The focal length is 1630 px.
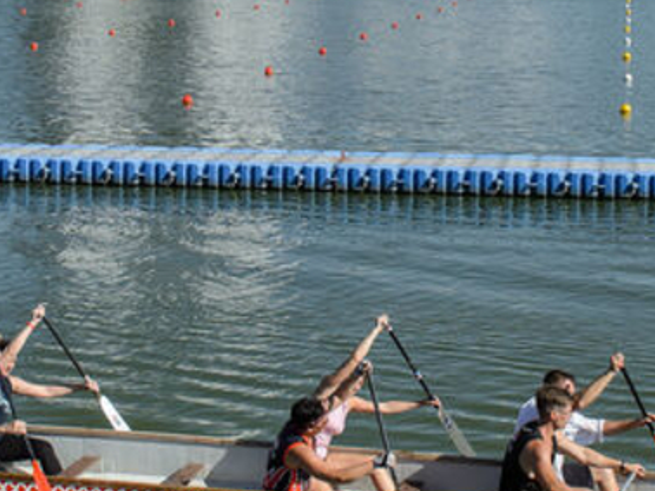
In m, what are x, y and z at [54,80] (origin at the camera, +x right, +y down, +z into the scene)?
(-7.56, -4.56, 44.58)

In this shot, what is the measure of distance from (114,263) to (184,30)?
41.0 m

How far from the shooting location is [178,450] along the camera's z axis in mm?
13651

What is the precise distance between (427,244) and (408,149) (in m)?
8.76

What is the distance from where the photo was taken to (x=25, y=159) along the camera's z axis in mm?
28377

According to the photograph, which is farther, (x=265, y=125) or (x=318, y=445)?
(x=265, y=125)

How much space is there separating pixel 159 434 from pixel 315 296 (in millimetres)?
6959

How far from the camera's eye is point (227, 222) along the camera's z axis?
995 inches

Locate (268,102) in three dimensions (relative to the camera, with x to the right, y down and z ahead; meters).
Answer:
(-1.46, -3.53, 40.04)

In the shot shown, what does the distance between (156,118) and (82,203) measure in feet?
33.3

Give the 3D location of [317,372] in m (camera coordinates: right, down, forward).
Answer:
(-0.12, 1.34, 17.37)

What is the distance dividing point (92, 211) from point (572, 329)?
981 centimetres

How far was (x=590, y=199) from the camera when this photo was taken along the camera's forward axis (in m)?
27.0

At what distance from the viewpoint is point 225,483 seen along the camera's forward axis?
13527mm

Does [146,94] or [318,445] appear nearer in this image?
[318,445]

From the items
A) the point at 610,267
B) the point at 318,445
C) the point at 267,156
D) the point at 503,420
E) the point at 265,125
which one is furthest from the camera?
the point at 265,125

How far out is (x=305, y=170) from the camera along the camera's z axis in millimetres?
27625

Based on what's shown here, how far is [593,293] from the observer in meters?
20.8

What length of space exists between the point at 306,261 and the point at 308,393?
19.6 ft

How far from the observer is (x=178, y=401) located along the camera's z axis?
16.3 m

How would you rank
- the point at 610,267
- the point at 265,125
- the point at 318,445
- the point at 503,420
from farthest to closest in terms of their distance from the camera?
the point at 265,125
the point at 610,267
the point at 503,420
the point at 318,445

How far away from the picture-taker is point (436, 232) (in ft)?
80.4

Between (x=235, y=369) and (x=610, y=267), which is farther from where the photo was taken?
(x=610, y=267)
